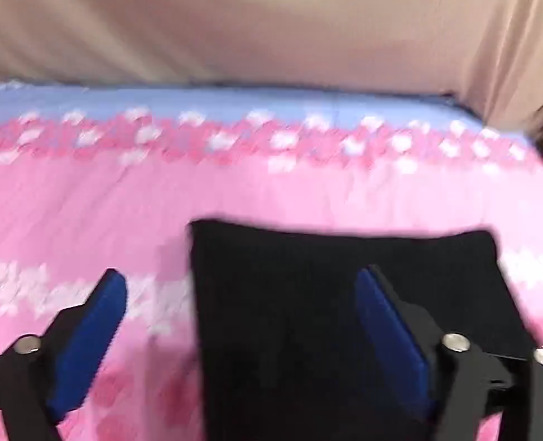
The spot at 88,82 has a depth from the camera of 519 mm.
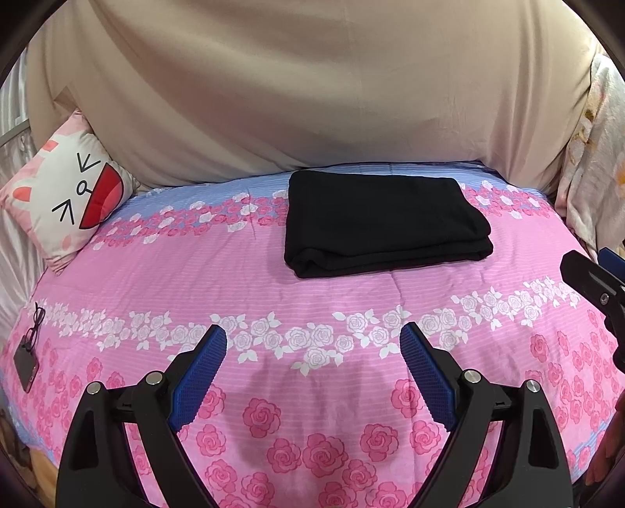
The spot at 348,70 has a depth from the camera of 305 mm.
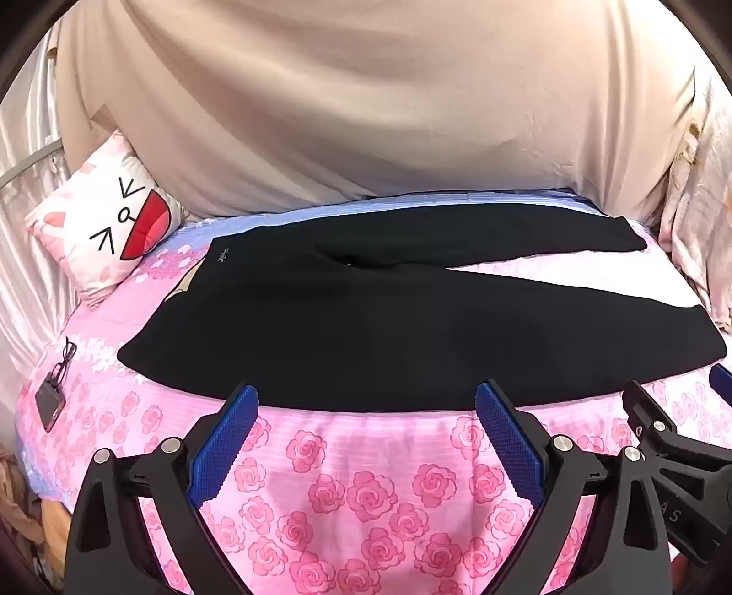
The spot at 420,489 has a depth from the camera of 181 mm.
